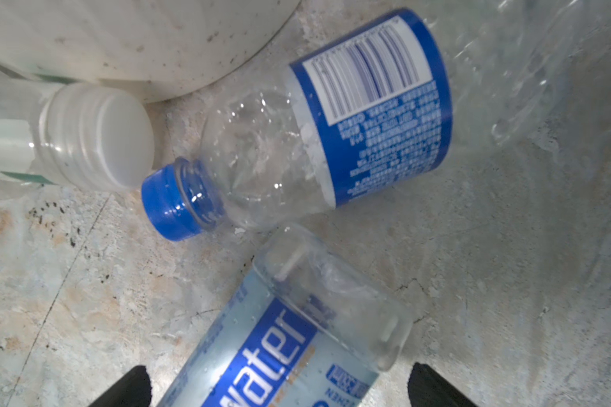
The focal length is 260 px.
Looking at the image, is the round blue-labelled bottle seen at (x=339, y=129) situated on the gripper's left or right? right
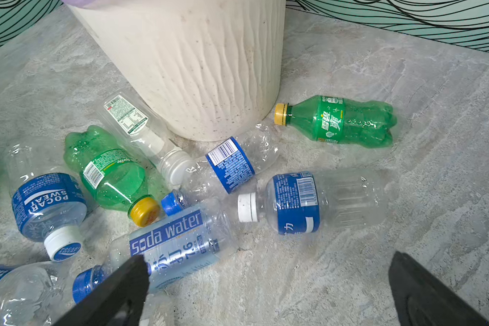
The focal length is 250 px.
Looking at the image, is the bin seen at (x=196, y=56) situated on the gripper's left or right? left
